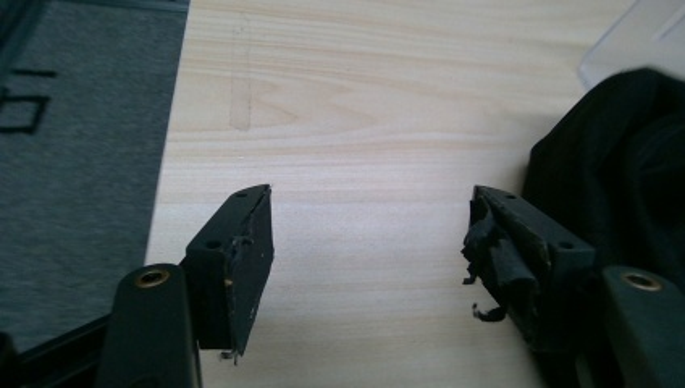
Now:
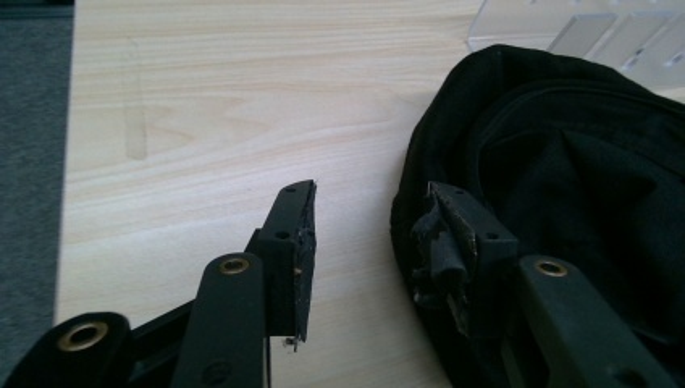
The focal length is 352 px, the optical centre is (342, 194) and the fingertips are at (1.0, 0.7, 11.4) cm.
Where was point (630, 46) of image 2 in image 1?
out of view
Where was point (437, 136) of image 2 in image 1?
[594, 149]
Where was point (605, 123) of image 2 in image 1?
out of view
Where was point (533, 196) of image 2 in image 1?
out of view
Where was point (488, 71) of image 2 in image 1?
[642, 93]
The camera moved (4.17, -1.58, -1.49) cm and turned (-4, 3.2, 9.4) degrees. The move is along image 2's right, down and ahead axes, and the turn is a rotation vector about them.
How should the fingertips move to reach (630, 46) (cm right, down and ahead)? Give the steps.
Match in image 1: out of view, so can't triangulate
Estimated depth: about 21.1 cm
Right of the camera: about 17.5 cm
Down from the camera: about -9.0 cm
From the fingertips = (right, down, depth) - fingertips = (17.5, -9.0, 21.1) - (1.0, 0.7, 11.4) = (16.5, -9.7, 9.7) cm
Between the fingers? no
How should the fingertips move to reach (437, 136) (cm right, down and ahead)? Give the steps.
Match in image 1: (594, 149)
Lens distortion: small
Corrected for the turn = (594, 149) rotated by (4, -3.2, -9.4) degrees = (557, 88)
Disparity in x = 557 - 437 = 120 px
Pixels from centre = 557 - 342 = 215 px
Depth = (focal length * move right - pixels from centre * move ahead) / disparity = (352 * 4.17 - 215 * (-1.49)) / 120 = (1467.84 - (-320.35)) / 120 = 1788.19 / 120 = 14.9 cm
Right of the camera = (x - centre x) * depth / focal length = (437 - 342) * 14.9 / 352 = 4.0 cm
Down from the camera = (y - centre y) * depth / focal length = (136 - 194) * 14.9 / 352 = -2.5 cm
From the fingertips = (right, down, depth) - fingertips = (4.0, -2.5, 14.9) - (1.0, 0.7, 11.4) = (3.0, -3.2, 3.5) cm
Between the fingers? no
